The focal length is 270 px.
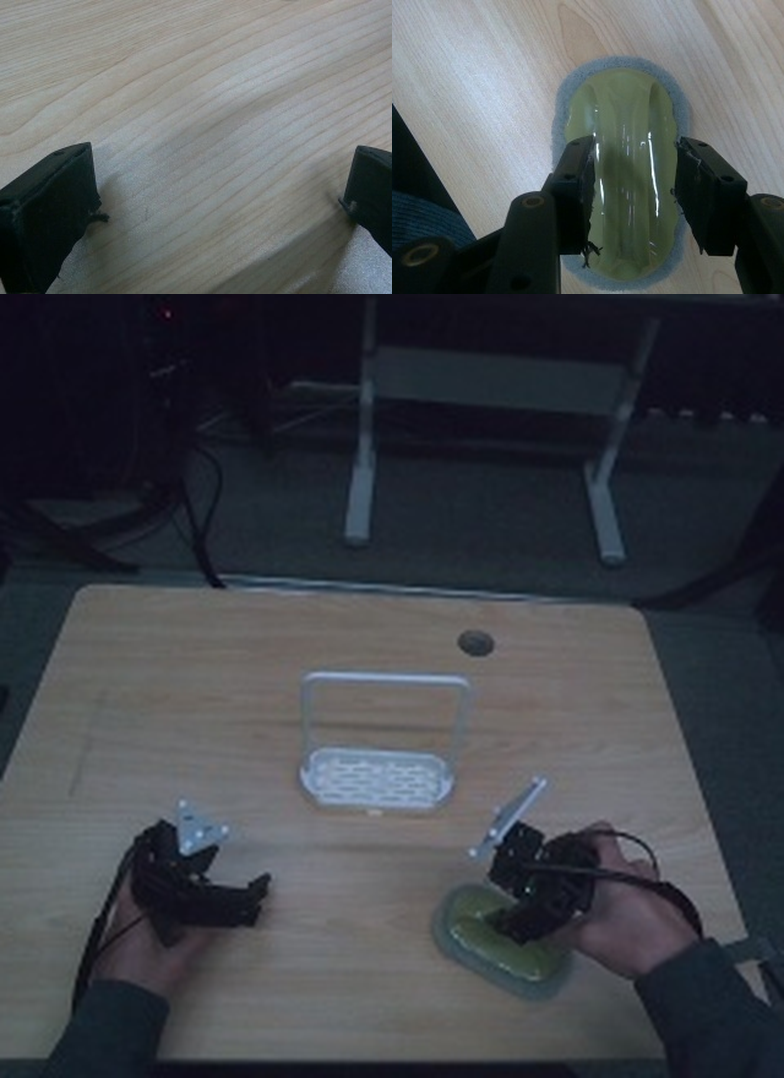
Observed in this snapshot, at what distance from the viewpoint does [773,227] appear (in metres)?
0.056

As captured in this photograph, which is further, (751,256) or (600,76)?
(600,76)

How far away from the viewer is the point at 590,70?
0.155 m

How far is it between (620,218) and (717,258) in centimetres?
9.1

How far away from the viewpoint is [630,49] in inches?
6.66

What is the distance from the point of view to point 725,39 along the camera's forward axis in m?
0.165

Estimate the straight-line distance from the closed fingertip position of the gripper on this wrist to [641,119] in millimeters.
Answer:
26

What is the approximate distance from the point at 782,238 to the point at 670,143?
0.275ft

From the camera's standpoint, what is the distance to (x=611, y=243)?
5.26 inches

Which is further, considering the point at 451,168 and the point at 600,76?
the point at 451,168

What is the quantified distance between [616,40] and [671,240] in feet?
0.413

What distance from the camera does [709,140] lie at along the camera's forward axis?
169mm

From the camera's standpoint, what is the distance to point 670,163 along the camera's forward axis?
13.2 centimetres

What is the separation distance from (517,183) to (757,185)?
6.26 inches

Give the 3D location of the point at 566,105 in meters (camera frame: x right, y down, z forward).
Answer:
(-0.012, -0.023, 0.152)

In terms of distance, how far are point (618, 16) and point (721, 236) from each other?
0.479 ft

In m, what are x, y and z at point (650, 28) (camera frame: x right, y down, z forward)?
(0.041, -0.076, 0.168)

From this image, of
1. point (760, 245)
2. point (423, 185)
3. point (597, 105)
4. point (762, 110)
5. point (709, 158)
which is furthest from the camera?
point (423, 185)

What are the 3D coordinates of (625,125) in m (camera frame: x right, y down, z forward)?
(0.018, -0.010, 0.128)

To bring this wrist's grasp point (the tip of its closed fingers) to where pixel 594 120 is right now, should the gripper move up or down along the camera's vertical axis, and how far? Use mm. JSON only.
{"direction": "up", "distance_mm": 19}

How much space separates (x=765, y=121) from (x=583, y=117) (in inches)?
4.82

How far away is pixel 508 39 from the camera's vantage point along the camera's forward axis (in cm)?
17.4

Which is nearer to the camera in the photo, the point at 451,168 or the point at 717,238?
the point at 717,238

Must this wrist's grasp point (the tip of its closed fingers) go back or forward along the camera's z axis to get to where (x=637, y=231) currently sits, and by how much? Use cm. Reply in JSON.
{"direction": "forward", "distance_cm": 2.2}

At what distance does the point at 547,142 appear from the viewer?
176 millimetres

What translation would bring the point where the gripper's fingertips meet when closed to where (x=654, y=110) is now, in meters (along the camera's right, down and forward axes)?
(0.017, -0.025, 0.026)

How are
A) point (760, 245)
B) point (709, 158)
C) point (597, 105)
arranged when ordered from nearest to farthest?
point (760, 245)
point (709, 158)
point (597, 105)
